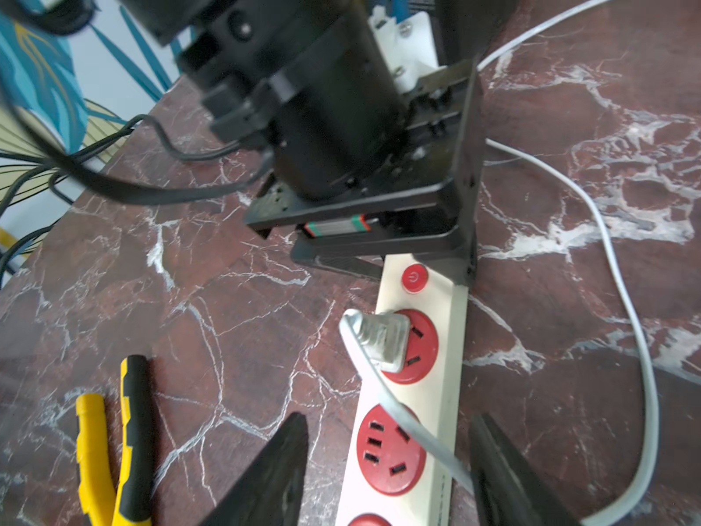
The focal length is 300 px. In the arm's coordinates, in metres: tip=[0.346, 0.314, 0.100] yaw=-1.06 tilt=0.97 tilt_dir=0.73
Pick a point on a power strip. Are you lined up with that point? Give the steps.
Power strip: pixel (430, 397)
Spot straight below the gripper: (422, 426)
Gap right in the picture ≈ 0.005 m
Gap up in the picture ≈ 0.012 m
Picture right, in the arm's axes = (cos(yaw), sin(yaw)) = (cos(-1.06), sin(-1.06)) = (0.489, -0.872)
Picture up, in the arm's axes = (-sin(yaw), cos(yaw)) = (0.872, 0.489)
Move = gap right × picture right + gap up × picture up = 0.005 × (0.489, -0.872) + 0.012 × (0.872, 0.489) = (0.013, 0.002) m
Target = tip + move = (0.346, 0.314) + (0.013, 0.002) = (0.359, 0.316) m
Length of the move = √(0.013² + 0.002²) = 0.013 m
Lined up (within 0.02 m)? 0.013 < 0.02, so yes
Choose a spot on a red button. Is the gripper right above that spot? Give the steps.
Red button: pixel (415, 276)
Spot straight below the gripper: (422, 426)
Gap right in the picture ≈ 0.000 m
Gap up in the picture ≈ 0.072 m
Picture right, in the arm's axes = (cos(yaw), sin(yaw)) = (cos(-1.06), sin(-1.06)) = (0.489, -0.872)
Picture up, in the arm's axes = (-sin(yaw), cos(yaw)) = (0.872, 0.489)
Move = gap right × picture right + gap up × picture up = 0.000 × (0.489, -0.872) + 0.072 × (0.872, 0.489) = (0.063, 0.035) m
Target = tip + move = (0.346, 0.314) + (0.063, 0.035) = (0.409, 0.349) m
Length of the move = √(0.063² + 0.035²) = 0.072 m
Lined up (within 0.02 m)? 0.072 ≥ 0.02, so no
